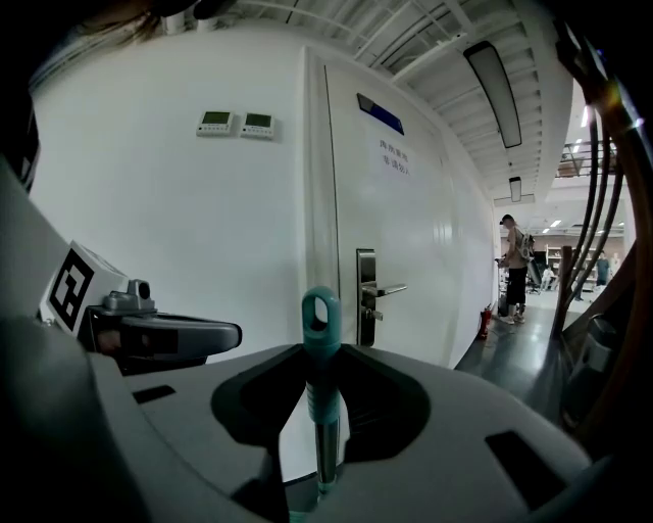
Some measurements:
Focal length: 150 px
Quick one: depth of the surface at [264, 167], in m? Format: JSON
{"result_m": 0.332}
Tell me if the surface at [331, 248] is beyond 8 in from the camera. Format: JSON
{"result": true}
